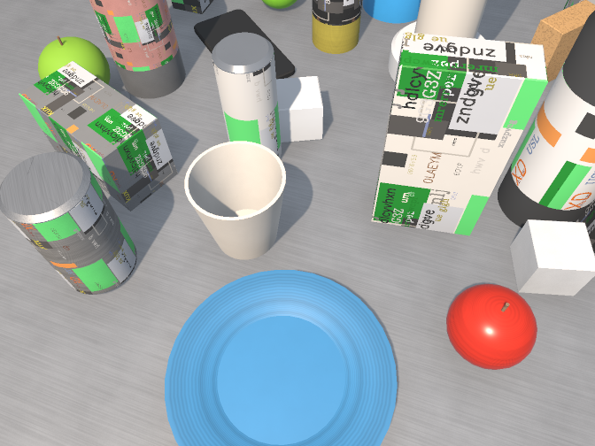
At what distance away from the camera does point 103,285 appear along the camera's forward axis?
417mm

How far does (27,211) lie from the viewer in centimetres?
33.2

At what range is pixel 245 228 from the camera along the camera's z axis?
0.387m

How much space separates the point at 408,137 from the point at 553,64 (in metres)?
0.293

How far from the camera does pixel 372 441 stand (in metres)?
0.346

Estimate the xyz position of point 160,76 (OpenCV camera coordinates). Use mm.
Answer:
(-157, -168, 552)

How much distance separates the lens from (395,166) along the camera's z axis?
1.298ft

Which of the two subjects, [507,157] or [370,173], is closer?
[507,157]

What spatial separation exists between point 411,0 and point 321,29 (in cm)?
12.9

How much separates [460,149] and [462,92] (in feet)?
0.182

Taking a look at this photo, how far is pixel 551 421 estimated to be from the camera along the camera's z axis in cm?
36.3

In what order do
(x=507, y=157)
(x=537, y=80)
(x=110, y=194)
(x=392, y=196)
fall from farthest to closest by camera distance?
(x=110, y=194) > (x=392, y=196) > (x=507, y=157) > (x=537, y=80)

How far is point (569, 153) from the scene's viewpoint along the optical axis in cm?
37.2

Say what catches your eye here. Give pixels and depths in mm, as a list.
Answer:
- plate [281, 366]: 387 mm
- cube [552, 257]: 387 mm
- can [68, 221]: 343 mm
- cup [238, 193]: 457 mm

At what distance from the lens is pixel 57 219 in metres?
0.335

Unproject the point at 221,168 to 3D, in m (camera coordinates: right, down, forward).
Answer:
(-0.068, -0.049, 0.430)

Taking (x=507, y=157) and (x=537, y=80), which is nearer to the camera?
(x=537, y=80)

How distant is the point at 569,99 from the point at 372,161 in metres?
0.200
